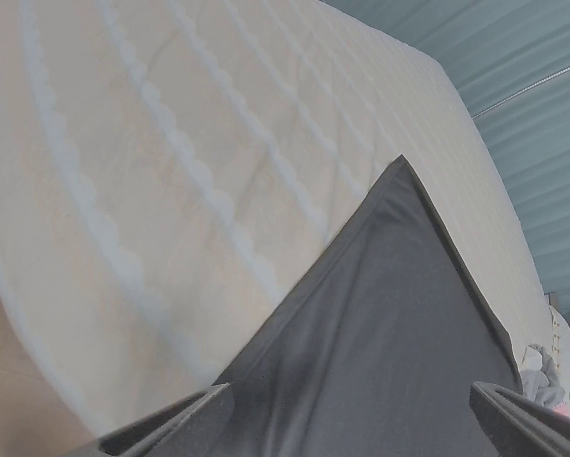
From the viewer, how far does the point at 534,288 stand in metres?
0.779

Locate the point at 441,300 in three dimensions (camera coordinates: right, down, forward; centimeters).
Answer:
(21.1, 9.7, 30.4)

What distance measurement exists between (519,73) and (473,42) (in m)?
0.304

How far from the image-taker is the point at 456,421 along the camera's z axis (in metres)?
0.241

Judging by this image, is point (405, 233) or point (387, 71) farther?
point (387, 71)

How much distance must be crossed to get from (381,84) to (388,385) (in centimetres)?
50.4

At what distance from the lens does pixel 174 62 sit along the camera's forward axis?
0.727ft

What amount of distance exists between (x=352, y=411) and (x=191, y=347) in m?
0.141

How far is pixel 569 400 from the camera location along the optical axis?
0.504 m

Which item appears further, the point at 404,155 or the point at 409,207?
the point at 404,155

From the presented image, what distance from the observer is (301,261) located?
0.713 ft

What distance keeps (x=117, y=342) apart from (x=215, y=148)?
15.5 centimetres

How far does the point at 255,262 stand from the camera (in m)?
0.198

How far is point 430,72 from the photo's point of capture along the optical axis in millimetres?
800

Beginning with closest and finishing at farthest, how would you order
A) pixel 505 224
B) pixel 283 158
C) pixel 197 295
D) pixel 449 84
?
pixel 197 295 → pixel 283 158 → pixel 505 224 → pixel 449 84

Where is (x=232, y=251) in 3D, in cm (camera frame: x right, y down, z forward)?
(-3.8, 1.6, 19.2)

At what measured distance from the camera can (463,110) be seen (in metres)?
0.916

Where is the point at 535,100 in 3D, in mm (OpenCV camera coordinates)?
(1247, -749, 907)

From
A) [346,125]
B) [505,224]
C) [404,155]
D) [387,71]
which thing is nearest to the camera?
[346,125]

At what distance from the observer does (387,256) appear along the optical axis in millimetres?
270

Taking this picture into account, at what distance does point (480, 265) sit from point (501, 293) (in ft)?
0.475

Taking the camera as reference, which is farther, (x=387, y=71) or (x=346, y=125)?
(x=387, y=71)

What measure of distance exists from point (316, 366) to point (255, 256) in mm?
96
